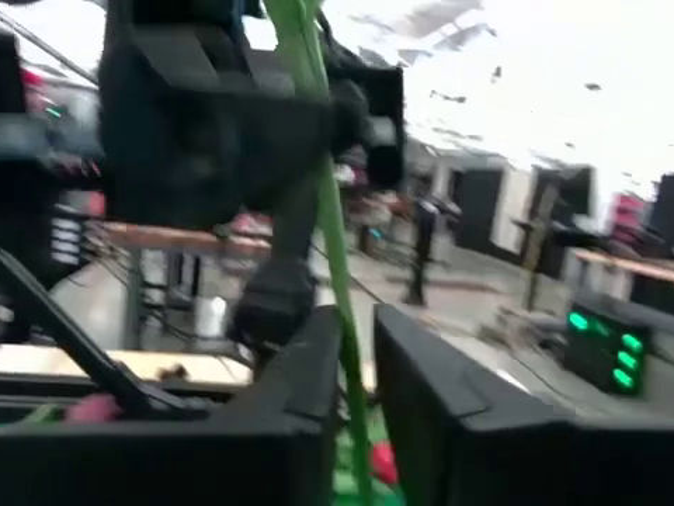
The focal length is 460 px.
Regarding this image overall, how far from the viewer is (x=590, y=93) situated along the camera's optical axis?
468.7 cm

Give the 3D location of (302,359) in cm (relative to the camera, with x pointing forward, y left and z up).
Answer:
(7.6, 0.6, -1.8)

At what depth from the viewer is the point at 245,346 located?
0.47 m

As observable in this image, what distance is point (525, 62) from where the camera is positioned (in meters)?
4.87

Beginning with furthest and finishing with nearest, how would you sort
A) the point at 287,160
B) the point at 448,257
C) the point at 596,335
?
the point at 448,257 → the point at 596,335 → the point at 287,160

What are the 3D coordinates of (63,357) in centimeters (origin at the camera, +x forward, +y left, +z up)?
(58.0, 36.6, -14.0)

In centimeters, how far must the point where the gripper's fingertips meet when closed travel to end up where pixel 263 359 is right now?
40.3

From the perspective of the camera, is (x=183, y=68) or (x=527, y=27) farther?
(x=527, y=27)

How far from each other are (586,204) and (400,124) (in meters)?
4.44

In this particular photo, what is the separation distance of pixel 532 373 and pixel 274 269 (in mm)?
3446

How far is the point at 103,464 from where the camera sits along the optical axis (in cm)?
3.2

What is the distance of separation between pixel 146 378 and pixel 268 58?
0.50 metres

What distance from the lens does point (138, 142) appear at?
0.421ft

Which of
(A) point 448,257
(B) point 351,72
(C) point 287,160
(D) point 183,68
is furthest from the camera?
(A) point 448,257

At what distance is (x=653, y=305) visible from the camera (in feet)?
11.78

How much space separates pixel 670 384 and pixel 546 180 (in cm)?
186.0

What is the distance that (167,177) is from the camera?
0.425 feet

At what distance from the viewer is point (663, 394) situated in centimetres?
335.6

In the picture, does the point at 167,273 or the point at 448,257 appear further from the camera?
the point at 448,257

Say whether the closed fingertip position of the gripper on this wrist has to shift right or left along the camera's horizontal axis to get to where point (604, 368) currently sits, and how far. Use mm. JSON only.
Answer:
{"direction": "right", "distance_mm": 1882}

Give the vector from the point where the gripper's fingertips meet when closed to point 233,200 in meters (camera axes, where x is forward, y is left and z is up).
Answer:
(0.011, 0.031, 0.032)

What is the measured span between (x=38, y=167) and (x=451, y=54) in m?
5.59

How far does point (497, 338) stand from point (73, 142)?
4302 millimetres

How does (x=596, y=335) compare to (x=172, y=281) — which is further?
(x=596, y=335)

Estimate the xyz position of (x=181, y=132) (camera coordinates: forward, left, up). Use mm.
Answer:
(123, 43, 33)

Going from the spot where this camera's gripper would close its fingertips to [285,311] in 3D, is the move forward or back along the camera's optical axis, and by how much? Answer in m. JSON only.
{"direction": "forward", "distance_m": 0.343}

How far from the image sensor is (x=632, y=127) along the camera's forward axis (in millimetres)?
4558
